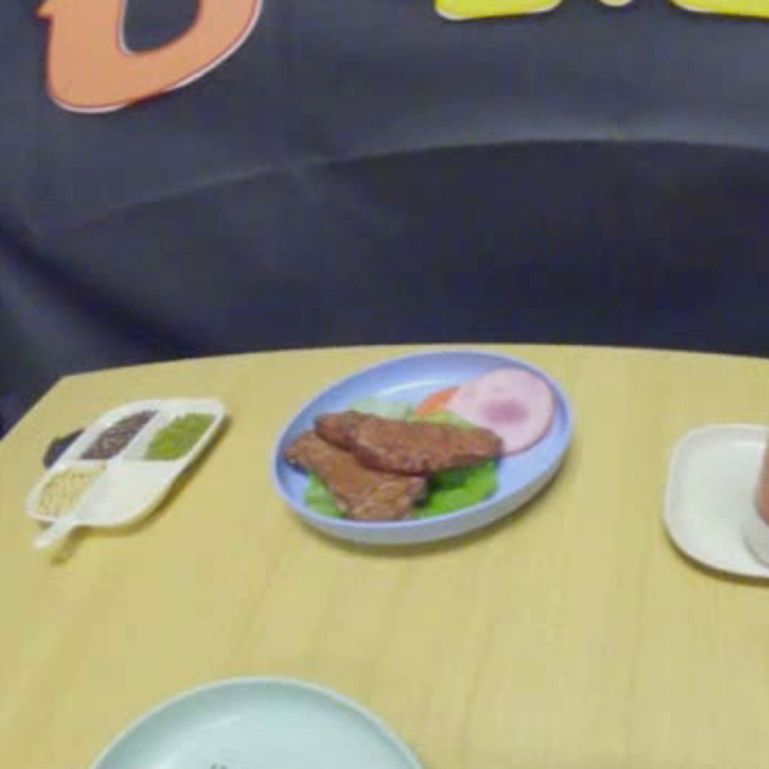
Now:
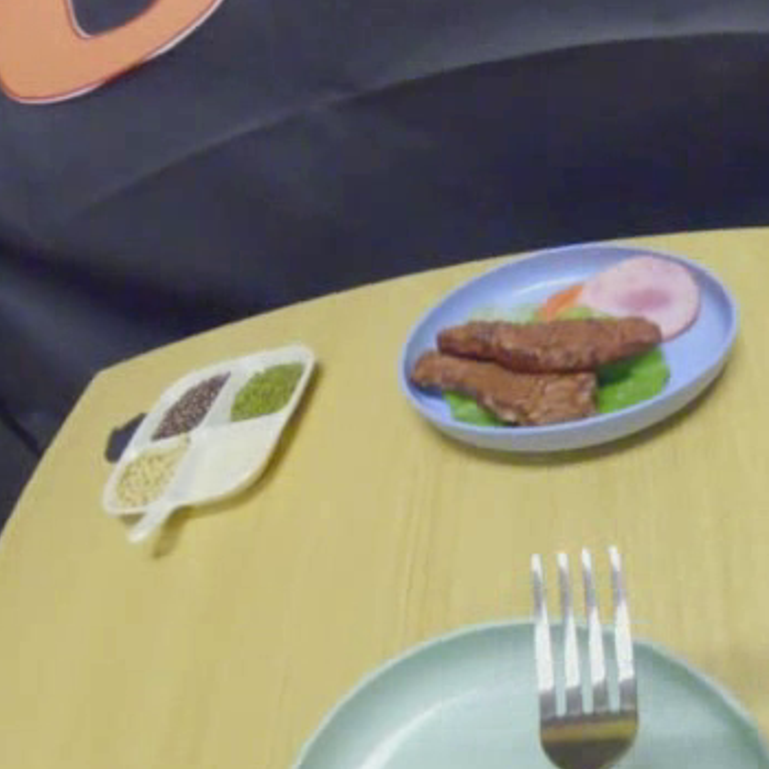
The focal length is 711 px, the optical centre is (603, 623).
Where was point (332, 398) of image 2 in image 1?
[227, 455]
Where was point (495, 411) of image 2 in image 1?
[335, 499]
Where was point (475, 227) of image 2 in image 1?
[409, 308]
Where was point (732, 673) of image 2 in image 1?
out of view
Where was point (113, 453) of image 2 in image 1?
[47, 461]
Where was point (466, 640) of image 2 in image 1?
[250, 688]
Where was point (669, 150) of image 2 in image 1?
[597, 260]
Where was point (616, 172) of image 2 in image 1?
[544, 275]
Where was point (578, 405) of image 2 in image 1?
[398, 507]
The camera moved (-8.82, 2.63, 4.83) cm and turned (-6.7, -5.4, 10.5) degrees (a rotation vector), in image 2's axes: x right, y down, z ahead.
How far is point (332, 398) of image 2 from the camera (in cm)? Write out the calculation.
Same point in image 1: (227, 455)
Lens distortion: too large to triangulate
Depth by eye ≈ 44.7 cm
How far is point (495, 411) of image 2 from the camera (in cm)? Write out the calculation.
Same point in image 1: (335, 499)
Lens distortion: too large to triangulate
Depth by eye ≈ 37.1 cm
